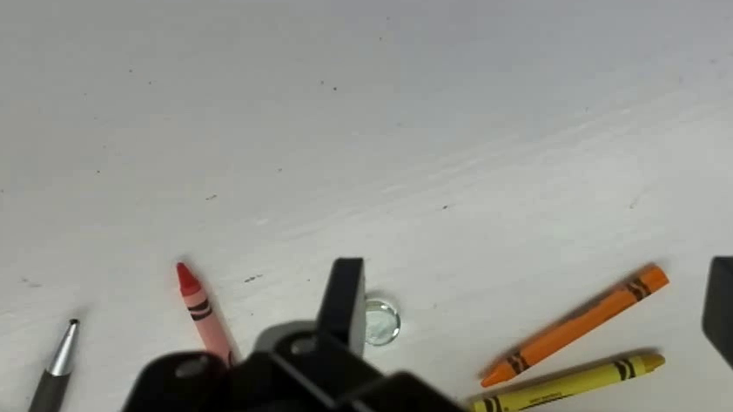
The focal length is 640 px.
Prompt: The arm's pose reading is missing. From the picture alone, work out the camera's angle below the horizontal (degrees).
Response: 72

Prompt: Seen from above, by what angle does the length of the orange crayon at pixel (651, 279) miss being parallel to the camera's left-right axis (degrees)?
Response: 36

